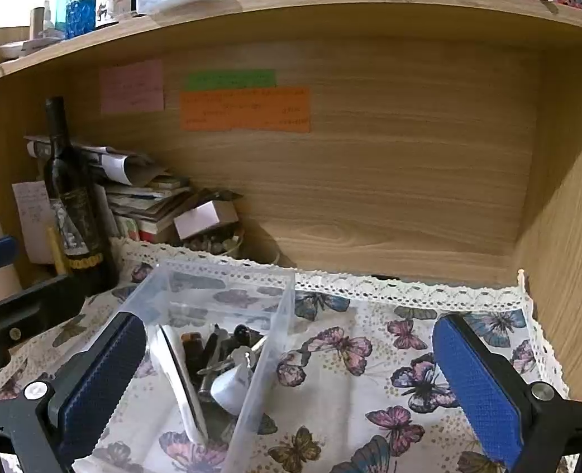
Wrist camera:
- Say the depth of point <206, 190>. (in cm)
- 50.2 centimetres.
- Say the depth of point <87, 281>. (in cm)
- 44.1 centimetres.
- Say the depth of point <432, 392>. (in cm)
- 29.5 centimetres.
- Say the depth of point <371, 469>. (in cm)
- 22.7 centimetres.
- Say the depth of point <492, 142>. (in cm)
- 38.8 centimetres.
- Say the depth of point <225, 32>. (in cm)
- 31.6 centimetres.
